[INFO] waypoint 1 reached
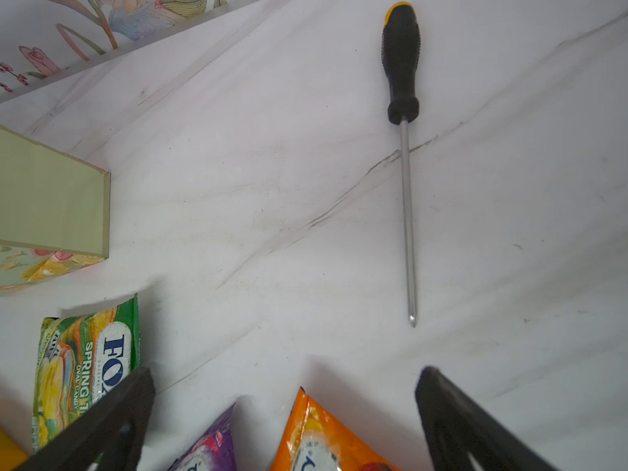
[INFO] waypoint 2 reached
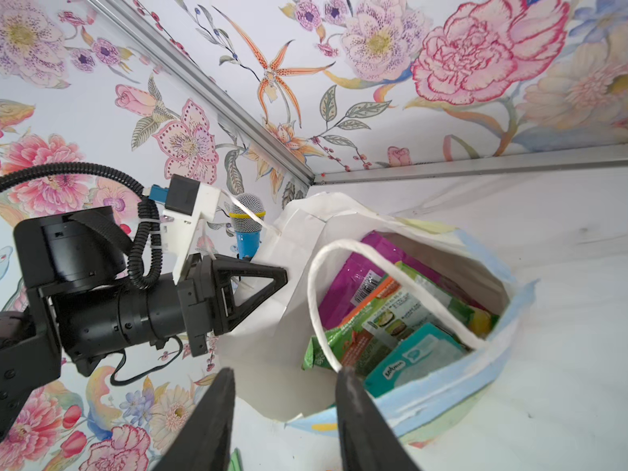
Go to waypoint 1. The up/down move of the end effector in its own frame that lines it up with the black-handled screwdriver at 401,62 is 10.2 cm up.
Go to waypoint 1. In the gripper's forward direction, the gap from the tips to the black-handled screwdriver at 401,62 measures 18.8 cm.
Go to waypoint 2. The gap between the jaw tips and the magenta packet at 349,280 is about 25.7 cm.
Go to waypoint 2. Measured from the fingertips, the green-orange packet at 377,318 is 17.2 cm away.
